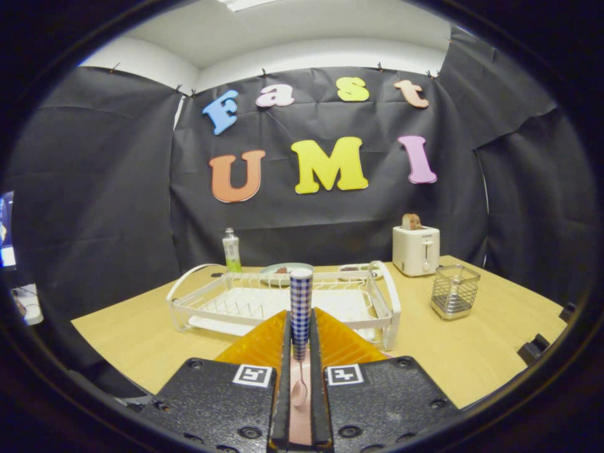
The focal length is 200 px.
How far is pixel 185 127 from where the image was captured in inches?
36.63

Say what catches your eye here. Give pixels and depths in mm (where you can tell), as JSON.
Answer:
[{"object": "wooden table", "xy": [484, 352]}, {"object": "white dish rack", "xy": [283, 302], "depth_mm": 447}, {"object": "plate", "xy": [286, 268]}, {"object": "white toaster", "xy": [416, 250], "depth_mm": 561}, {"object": "bottle", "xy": [231, 250], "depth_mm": 676}, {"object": "wire basket", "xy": [455, 290]}]

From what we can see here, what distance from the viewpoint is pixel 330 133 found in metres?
0.93

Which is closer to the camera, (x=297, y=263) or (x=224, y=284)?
(x=224, y=284)

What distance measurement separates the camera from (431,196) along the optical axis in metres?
0.86

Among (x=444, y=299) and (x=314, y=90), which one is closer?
(x=444, y=299)

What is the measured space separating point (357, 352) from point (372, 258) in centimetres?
87.8

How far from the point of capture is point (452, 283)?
0.921 feet

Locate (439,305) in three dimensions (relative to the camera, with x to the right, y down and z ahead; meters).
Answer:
(0.282, 0.183, 0.312)

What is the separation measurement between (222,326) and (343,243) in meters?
0.71

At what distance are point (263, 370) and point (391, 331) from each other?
0.827ft

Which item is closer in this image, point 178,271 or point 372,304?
point 372,304

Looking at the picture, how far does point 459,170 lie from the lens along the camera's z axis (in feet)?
2.68

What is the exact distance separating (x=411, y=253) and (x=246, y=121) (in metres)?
1.08

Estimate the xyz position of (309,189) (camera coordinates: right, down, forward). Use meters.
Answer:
(0.034, -0.199, 0.943)

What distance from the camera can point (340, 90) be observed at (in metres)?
0.92

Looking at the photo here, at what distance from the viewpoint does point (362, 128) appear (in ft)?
2.99

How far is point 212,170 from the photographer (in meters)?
0.97
